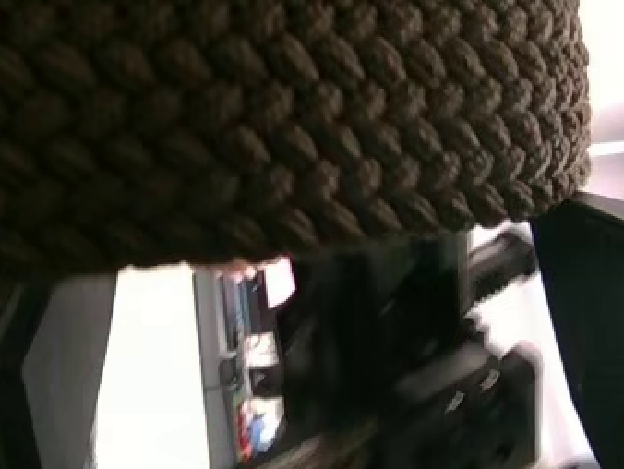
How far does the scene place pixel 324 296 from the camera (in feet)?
0.486

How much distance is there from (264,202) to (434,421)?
0.096 m

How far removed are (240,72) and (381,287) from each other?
9.1 cm

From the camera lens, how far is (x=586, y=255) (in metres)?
0.084

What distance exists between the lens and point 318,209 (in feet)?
0.208

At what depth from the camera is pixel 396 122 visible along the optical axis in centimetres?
6.5

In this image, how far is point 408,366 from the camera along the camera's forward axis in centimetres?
14.5

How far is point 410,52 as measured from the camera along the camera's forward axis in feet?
0.209

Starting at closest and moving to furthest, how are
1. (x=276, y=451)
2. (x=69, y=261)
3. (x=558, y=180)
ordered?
(x=69, y=261), (x=558, y=180), (x=276, y=451)

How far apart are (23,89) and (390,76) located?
1.20 inches

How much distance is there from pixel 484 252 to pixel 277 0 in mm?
107

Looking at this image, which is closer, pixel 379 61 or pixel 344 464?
pixel 379 61

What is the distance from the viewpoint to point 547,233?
0.091 m

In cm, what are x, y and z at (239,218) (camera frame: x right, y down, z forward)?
(-0.6, -0.1, 6.0)

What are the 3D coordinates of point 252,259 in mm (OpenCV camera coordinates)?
(-5, 2, 62)

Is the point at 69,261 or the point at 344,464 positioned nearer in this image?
the point at 69,261

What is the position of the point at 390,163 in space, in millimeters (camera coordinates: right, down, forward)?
(7, -7, 66)

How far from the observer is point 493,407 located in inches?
5.64

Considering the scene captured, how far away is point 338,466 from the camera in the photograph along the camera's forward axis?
143 mm

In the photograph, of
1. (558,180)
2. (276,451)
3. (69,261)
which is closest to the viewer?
(69,261)

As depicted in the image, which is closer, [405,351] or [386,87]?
[386,87]
